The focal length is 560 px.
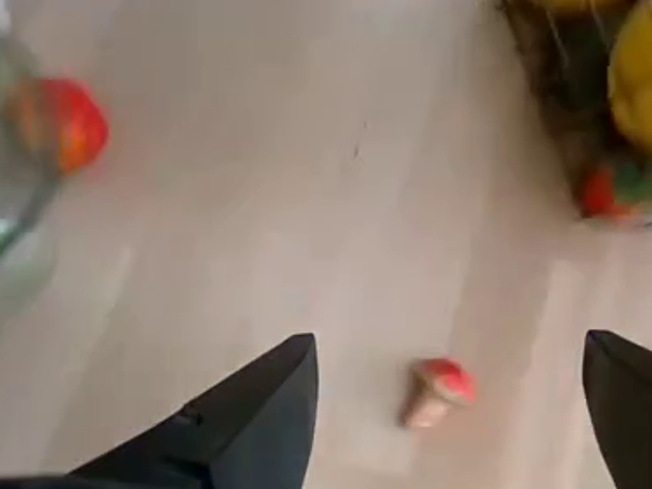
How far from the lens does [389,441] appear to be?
9.80 inches

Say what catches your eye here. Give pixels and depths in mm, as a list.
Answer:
- small red mushroom (430,391): 246 mm

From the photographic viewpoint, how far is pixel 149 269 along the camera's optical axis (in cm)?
23.2

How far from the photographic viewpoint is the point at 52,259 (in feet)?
0.727

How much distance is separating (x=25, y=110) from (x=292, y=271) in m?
0.113

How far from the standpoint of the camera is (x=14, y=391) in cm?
21.0

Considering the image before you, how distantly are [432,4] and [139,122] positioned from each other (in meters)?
0.165

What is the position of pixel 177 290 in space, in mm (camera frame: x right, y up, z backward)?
(-58, -19, -233)

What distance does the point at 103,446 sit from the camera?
214mm

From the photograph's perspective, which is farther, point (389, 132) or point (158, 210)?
point (389, 132)

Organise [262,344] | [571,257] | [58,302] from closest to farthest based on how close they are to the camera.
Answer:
1. [58,302]
2. [262,344]
3. [571,257]

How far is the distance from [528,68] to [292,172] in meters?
0.157

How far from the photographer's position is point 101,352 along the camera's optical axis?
0.220 m

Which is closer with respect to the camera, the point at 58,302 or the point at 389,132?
the point at 58,302

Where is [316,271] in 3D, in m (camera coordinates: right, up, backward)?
(-0.003, -0.012, -0.253)

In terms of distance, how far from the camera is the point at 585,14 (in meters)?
0.282

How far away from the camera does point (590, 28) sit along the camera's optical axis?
0.279 meters

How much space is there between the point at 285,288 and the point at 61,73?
122mm
